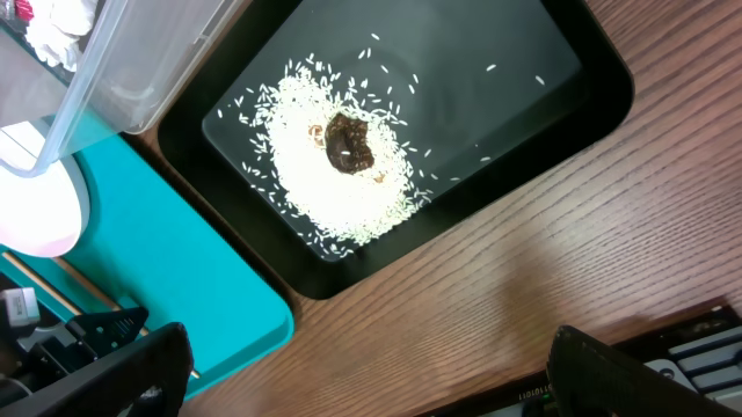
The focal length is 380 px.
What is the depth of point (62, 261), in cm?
43.7
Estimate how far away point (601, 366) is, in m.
0.07
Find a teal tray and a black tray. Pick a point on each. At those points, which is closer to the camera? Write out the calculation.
Teal tray: pixel (151, 253), depth ≈ 39.6 cm
Black tray: pixel (568, 116), depth ≈ 23.8 cm
Comparison: 23.8 < 39.6
Answer: black tray
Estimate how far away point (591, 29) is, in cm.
18.9
